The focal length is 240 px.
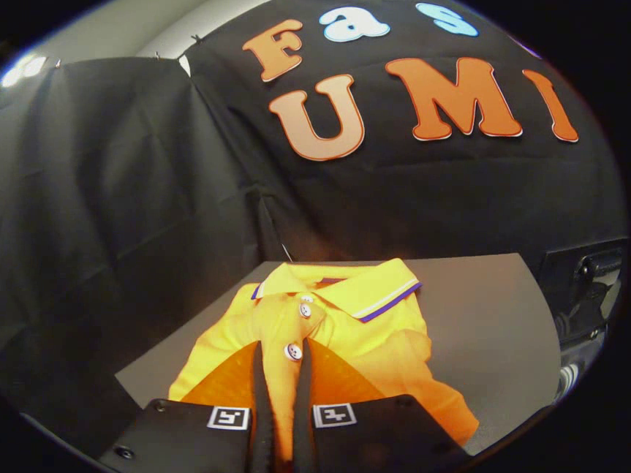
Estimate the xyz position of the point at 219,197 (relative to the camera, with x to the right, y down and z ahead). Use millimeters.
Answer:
(-340, -166, 787)

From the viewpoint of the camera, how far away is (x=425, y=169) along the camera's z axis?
2.113ft

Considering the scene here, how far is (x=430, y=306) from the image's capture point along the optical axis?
10.06 inches

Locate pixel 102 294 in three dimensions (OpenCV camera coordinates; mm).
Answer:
(-603, 192, 446)

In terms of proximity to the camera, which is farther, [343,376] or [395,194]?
[395,194]

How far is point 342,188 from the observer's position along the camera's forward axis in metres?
0.800

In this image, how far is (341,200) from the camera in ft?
2.706

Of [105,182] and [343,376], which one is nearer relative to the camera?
[343,376]

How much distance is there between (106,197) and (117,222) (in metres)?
0.095

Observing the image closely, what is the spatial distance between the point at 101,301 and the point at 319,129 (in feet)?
3.048

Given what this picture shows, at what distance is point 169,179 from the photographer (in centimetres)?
63.2

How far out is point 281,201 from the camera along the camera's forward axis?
91.4 cm

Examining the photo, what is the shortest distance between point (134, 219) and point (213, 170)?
1.150ft

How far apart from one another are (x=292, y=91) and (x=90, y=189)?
744 millimetres

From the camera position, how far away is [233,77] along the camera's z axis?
0.691 metres

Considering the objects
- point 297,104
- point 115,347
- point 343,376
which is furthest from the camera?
point 297,104

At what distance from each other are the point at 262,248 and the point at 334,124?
60.4 cm

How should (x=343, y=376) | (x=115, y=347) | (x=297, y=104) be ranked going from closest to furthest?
(x=343, y=376)
(x=115, y=347)
(x=297, y=104)

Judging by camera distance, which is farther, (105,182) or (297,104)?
(297,104)

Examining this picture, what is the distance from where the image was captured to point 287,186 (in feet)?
2.941

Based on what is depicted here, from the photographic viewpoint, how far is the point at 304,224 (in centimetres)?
94.2

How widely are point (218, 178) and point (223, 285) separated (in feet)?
1.476

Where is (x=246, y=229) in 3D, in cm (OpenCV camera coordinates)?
(-26.2, -3.0, 87.7)
